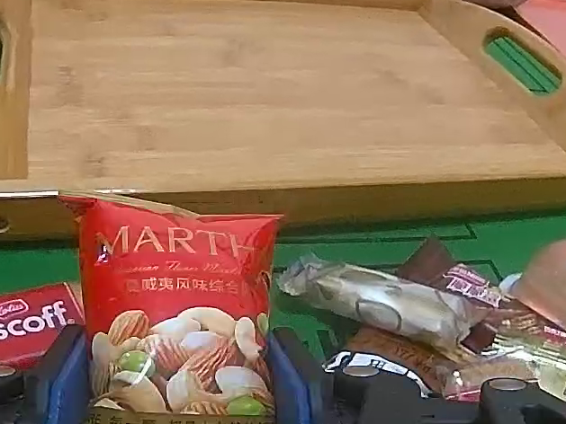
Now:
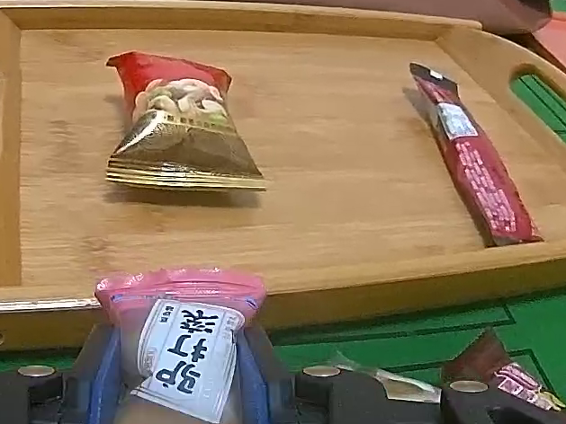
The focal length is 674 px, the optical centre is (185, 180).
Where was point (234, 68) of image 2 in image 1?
[224, 28]
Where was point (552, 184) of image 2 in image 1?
[516, 127]
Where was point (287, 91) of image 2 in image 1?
[271, 46]
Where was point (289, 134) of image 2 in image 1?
[270, 80]
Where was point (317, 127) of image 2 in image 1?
[296, 74]
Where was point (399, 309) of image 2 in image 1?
[362, 217]
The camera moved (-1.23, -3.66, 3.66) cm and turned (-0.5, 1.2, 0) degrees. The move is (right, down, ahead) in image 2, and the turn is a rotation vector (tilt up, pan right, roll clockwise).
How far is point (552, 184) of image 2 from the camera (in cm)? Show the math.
In image 1: (516, 127)
Lens distortion: too large to triangulate
Depth by eye: about 32.9 cm
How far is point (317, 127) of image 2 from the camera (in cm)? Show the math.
In image 1: (296, 74)
Lens distortion: small
With the camera's turn undone = (296, 74) rotated by (0.5, -1.2, 0) degrees = (282, 68)
Disparity in y = 68 - 127 = -59 px
Pixels from centre = 68 - 180 = -112 px
Depth = (focal length * move down - pixels from centre * move ahead) / disparity = (674 * (-3.66) - (-112) * 3.66) / (-59) = (-2466.84 - (-409.92)) / (-59) = -2056.92 / (-59) = 34.9 cm
